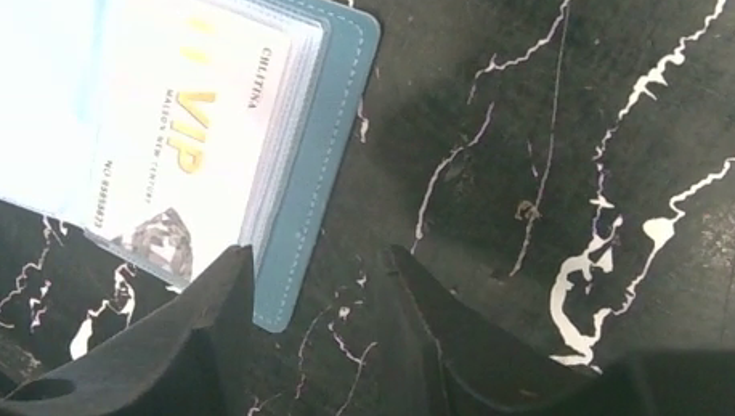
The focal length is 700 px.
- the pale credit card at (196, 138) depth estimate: 0.20 m
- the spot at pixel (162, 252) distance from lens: 0.22 m
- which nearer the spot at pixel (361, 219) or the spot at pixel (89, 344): the spot at pixel (361, 219)
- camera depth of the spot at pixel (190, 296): 0.11 m
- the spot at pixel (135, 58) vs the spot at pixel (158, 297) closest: the spot at pixel (135, 58)
